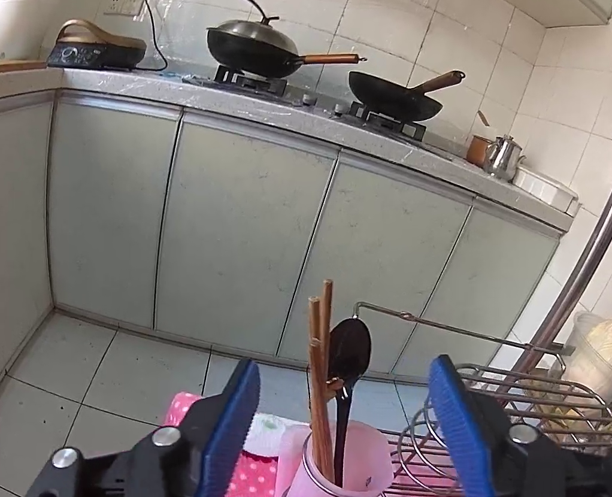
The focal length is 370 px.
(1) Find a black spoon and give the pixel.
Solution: (348, 362)
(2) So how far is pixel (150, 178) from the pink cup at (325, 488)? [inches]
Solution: 33.6 inches
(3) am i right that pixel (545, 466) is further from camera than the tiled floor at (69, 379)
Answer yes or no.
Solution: no
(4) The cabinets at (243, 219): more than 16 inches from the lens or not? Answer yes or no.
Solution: yes
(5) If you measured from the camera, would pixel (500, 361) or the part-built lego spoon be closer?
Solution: I can't find the part-built lego spoon in this picture.
